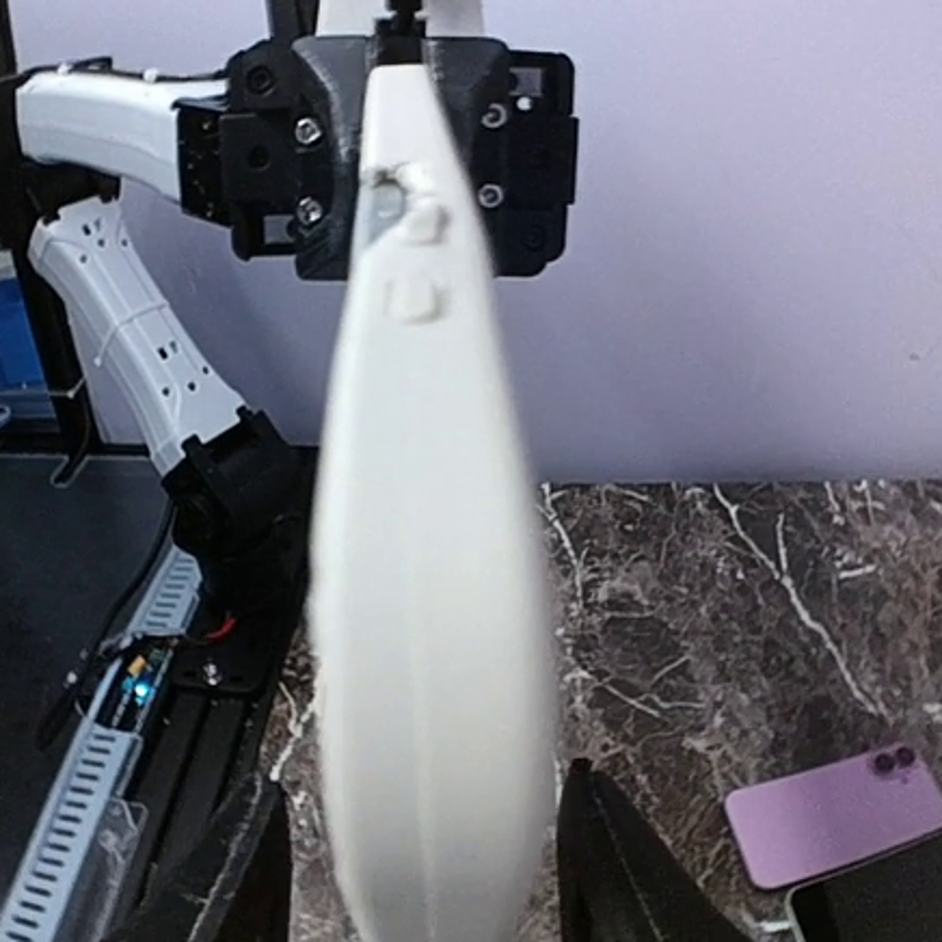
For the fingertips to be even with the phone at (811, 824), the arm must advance 15.8cm.
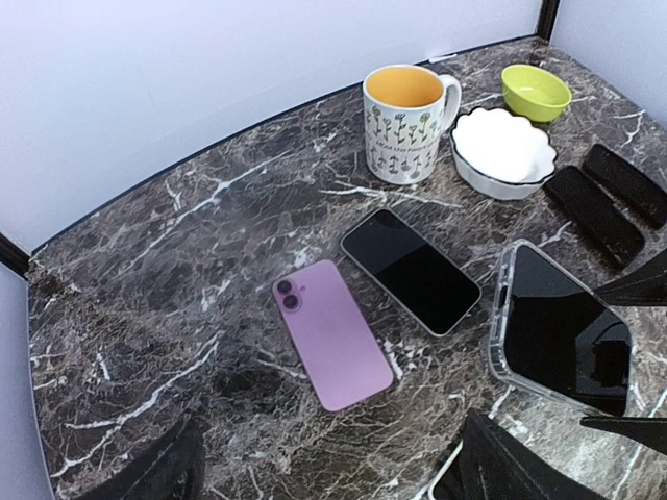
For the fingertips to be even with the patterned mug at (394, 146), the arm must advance 31.2cm.
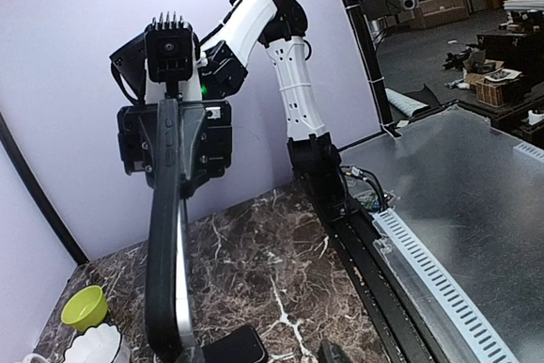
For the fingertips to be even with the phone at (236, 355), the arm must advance 21.3cm.
